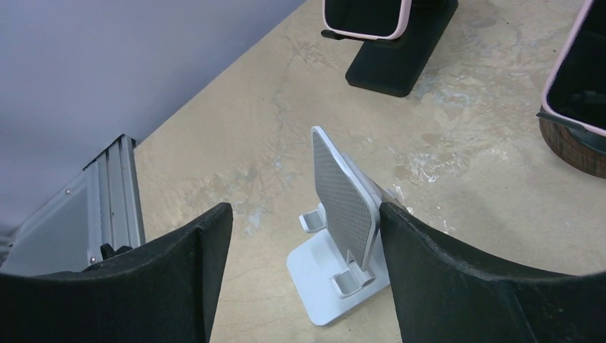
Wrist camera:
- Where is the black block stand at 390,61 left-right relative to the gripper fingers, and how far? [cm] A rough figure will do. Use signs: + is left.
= -8
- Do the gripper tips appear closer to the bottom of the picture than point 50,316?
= no
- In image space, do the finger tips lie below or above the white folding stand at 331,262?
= above
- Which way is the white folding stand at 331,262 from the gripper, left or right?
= right
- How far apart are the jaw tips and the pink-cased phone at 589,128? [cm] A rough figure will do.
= 16
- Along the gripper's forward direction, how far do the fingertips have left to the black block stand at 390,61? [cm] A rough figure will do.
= 19
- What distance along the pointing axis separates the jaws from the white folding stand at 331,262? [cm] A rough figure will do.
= 2
